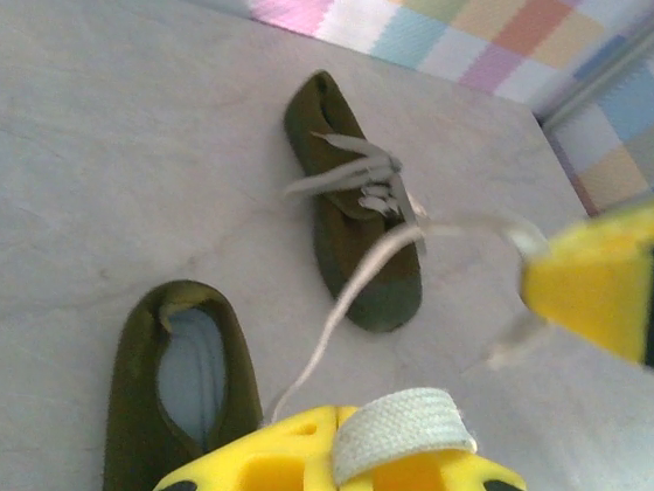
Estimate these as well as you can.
direct distance point (561, 406)–the desk seen at (87, 152) (cm): 51
foreground pick, the desk seen at (87, 152) vs point (648, 457): desk seen at (87, 152)
greater camera distance (point (25, 399), point (561, 406)): point (561, 406)
distance from camera to point (113, 192) (cm): 35
point (36, 378) compared to point (40, 35), nearer: point (36, 378)
depth to point (123, 158) (cm): 37
point (40, 35) / point (36, 378) distance (cm): 29
